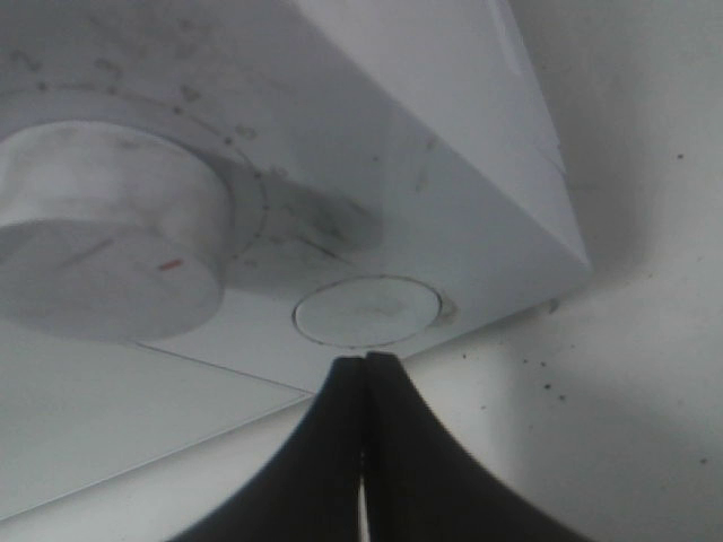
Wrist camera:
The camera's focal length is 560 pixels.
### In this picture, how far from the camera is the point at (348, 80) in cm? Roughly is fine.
about 8 cm

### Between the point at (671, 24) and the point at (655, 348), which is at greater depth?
the point at (671, 24)

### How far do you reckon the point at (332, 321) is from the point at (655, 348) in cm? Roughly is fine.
about 7 cm

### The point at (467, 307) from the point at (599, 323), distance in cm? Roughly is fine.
about 4 cm

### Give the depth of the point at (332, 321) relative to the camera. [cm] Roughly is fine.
about 13 cm

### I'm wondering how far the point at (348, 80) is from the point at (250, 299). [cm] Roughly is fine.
about 6 cm

